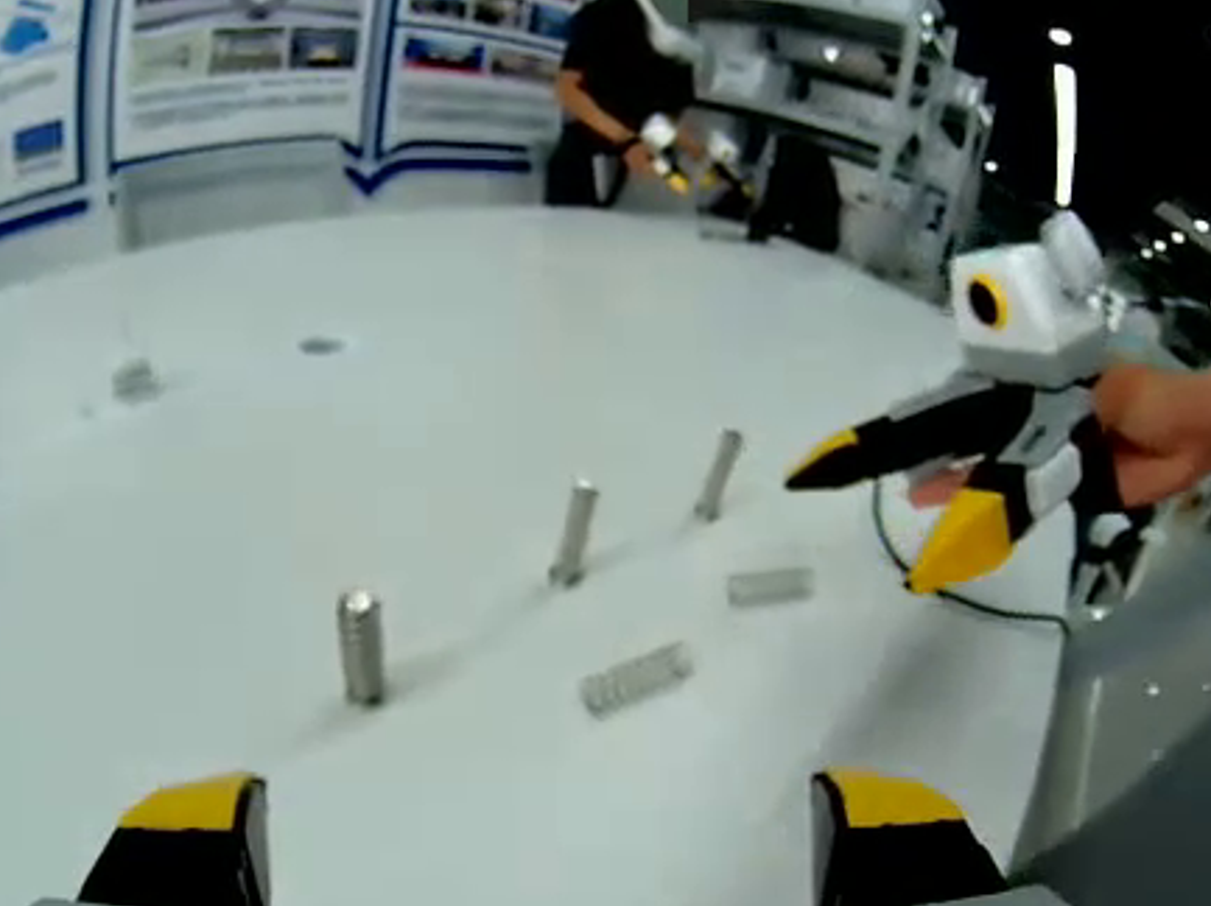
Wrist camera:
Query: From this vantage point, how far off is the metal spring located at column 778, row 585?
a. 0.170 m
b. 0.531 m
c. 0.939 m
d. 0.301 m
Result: d. 0.301 m
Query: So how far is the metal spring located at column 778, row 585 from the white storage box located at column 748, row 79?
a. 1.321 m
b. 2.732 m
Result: b. 2.732 m
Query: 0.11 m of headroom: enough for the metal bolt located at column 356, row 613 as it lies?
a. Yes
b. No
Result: a. Yes
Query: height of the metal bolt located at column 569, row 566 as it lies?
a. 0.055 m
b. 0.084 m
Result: a. 0.055 m
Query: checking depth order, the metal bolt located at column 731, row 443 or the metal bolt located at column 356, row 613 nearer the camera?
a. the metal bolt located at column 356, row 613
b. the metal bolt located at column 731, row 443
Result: a. the metal bolt located at column 356, row 613
